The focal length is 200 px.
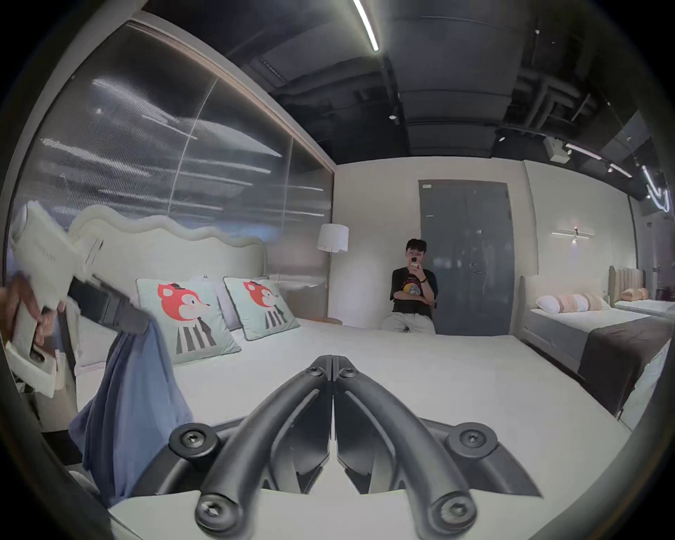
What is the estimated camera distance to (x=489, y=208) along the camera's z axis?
2241mm

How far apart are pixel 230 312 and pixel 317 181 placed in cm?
229.4

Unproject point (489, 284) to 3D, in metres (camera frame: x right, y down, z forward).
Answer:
(2.091, 0.180, 2.248)

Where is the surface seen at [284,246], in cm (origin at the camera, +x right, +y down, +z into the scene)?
(-56.7, -26.5, 206.7)

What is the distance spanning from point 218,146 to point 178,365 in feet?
5.00

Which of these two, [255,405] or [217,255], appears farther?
[217,255]

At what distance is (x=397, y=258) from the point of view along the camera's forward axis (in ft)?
9.03

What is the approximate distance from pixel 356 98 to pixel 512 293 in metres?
3.77

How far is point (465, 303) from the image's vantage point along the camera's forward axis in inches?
93.52

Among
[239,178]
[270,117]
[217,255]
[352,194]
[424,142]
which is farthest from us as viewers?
[352,194]

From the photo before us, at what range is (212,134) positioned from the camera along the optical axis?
43.71 inches

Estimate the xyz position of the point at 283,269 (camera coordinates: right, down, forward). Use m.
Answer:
(-0.573, -0.022, 2.054)

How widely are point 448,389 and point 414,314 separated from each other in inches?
41.63

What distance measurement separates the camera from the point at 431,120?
6.050 feet

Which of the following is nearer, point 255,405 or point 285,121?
point 255,405

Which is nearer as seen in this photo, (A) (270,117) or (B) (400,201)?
(A) (270,117)

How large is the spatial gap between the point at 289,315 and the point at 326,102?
3331 mm

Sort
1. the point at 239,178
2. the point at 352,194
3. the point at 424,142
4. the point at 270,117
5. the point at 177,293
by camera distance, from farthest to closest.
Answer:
the point at 352,194 → the point at 424,142 → the point at 270,117 → the point at 239,178 → the point at 177,293

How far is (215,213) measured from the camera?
125.0 cm

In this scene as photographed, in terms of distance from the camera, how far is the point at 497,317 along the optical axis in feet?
7.13

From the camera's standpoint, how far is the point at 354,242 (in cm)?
299.8

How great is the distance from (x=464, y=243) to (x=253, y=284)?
263.9cm

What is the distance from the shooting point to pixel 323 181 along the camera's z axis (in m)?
2.87
